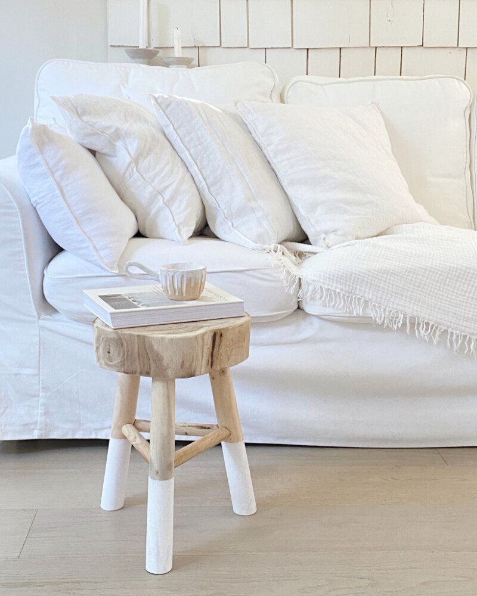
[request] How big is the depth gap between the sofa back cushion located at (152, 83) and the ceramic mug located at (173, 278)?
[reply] 3.0 feet more distance.
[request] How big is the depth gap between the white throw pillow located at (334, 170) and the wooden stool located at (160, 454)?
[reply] 2.0 feet more distance.
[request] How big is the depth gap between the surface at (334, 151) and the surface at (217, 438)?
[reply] 1.7 feet more distance.
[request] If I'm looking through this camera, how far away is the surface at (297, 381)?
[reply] Roughly 7.3 feet from the viewpoint.
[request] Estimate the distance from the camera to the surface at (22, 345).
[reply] About 7.3 feet from the camera.
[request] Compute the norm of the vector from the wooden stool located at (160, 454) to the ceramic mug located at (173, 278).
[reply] Roughly 1.1 feet.
